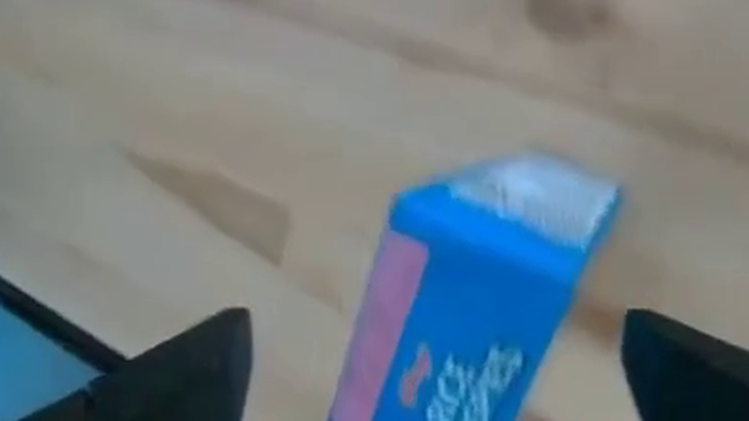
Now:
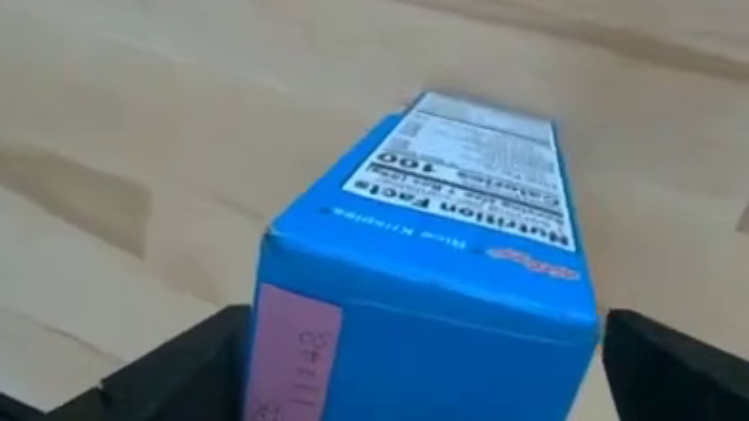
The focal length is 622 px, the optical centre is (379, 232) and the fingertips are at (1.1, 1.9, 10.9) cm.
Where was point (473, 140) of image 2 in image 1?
[544, 185]
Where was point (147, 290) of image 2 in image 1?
[279, 291]
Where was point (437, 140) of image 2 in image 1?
[519, 180]
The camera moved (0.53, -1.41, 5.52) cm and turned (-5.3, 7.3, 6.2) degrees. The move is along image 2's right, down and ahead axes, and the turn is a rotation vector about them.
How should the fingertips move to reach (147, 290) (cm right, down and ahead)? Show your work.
Match in image 1: (279, 291)
Lens distortion: small
Without the rotation = (279, 291) rotated by (5.3, -7.3, -6.2) degrees = (200, 249)
Disparity in x = 200 − 147 = 53 px
Pixels from centre = 200 − 379 = -179 px
Depth = (focal length × move right − pixels from centre × move ahead) ÷ disparity = (622 × 0.53 − (-179) × 5.52) ÷ 53 = (329.66 − (-988.08)) ÷ 53 = 1317.74 ÷ 53 = 24.9 cm
Right of the camera = (x − centre x) × depth ÷ focal length = (147 − 379) × 24.9 ÷ 622 = -9.3 cm
Down from the camera = (y − centre y) × depth ÷ focal length = (290 − 232) × 24.9 ÷ 622 = 2.3 cm
Offset = (right, down, depth) − fingertips = (-9.3, 2.3, 24.9) − (1.1, 1.9, 10.9) = (-10.4, 0.4, 14.0) cm
Would closing now pinch that exact spot? no
